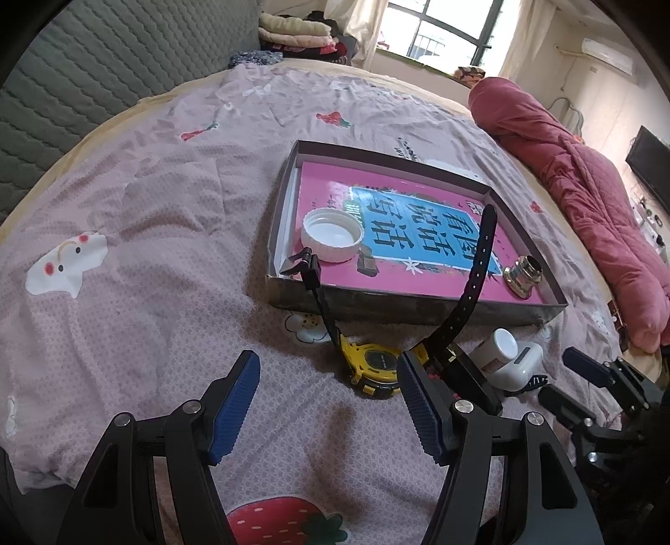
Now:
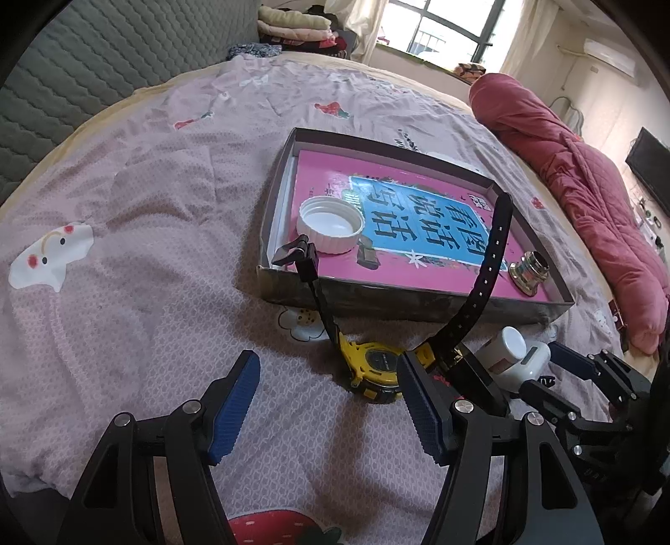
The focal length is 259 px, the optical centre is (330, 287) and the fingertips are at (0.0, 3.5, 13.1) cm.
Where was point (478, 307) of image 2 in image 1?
[467, 310]
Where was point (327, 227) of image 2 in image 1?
[329, 237]
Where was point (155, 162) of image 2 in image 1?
[165, 175]
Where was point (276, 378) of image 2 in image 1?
[283, 376]
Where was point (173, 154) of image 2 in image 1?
[182, 167]
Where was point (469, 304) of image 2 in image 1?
[459, 307]
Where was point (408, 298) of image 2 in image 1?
[406, 303]
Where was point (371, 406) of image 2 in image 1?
[369, 402]
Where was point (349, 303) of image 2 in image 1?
[351, 308]
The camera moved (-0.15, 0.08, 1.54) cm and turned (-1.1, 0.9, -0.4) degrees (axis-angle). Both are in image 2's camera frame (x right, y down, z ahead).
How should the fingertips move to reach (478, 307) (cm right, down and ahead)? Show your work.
Match in image 1: (467, 310)
Lens distortion: too large to triangulate
Depth ≈ 12.7 cm
Right of the camera ≈ 8.2 cm
Down from the camera ≈ 1.1 cm
From the fingertips = (right, down, depth) − fingertips = (8.2, 1.1, 12.7) − (0.0, 3.5, 13.1) = (8.2, -2.4, -0.4) cm
Between the fingers? no
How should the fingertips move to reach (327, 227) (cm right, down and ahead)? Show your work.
Match in image 1: (329, 237)
Lens distortion: small
Corrected for the turn = (329, 237) rotated by (1.1, -0.9, 0.4) degrees = (325, 232)
Disparity in y = 232 − 227 = 5 px, too small to triangulate
Depth ≈ 18.8 cm
Right of the camera ≈ -0.3 cm
Down from the camera ≈ -4.5 cm
From the fingertips = (right, down, depth) − fingertips = (-0.3, -4.5, 18.8) − (0.0, 3.5, 13.1) = (-0.3, -8.0, 5.7) cm
Between the fingers? no
